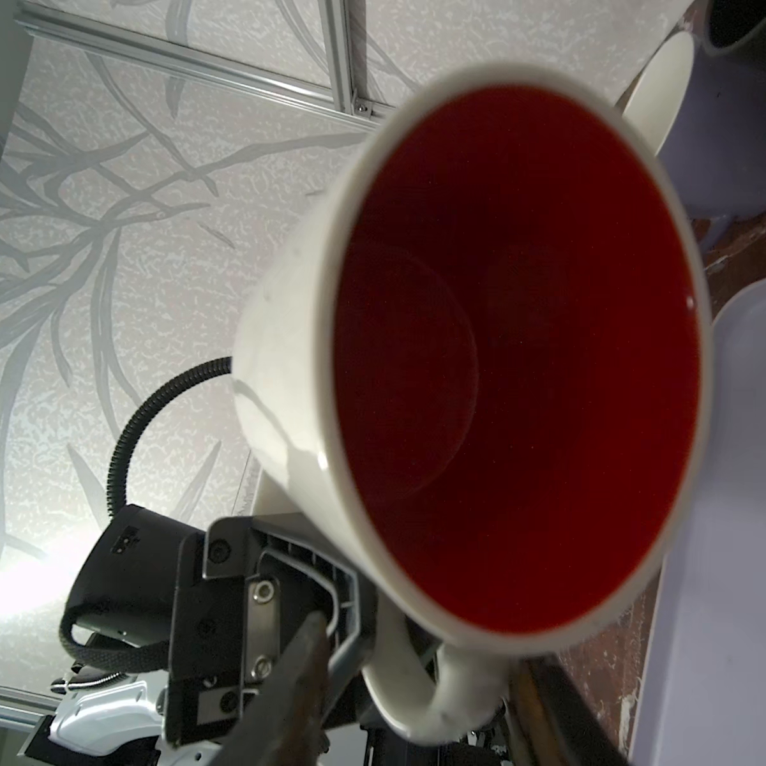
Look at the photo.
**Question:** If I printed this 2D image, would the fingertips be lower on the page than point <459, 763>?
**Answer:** no

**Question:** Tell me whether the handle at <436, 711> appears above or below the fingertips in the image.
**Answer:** below

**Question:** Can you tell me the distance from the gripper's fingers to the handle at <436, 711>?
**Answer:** 1.7cm

